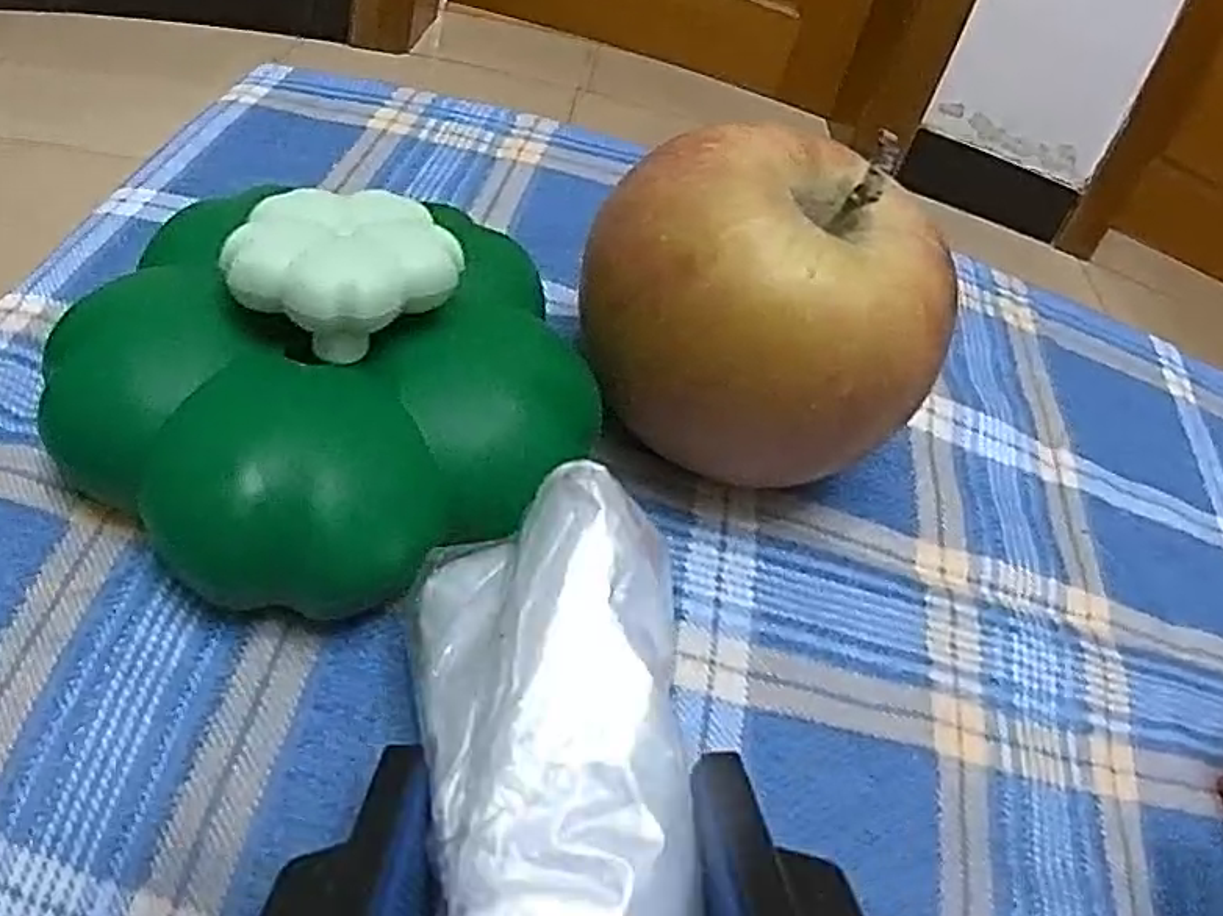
**If sunlight bounced off a mirror at the pale green knob and landed on the apple, which way in the frame would the reflected light travel, left or right?**
right

**If sunlight bounced off a mirror at the pale green knob and landed on the apple, which way in the frame would the reflected light travel, right or left?**
right

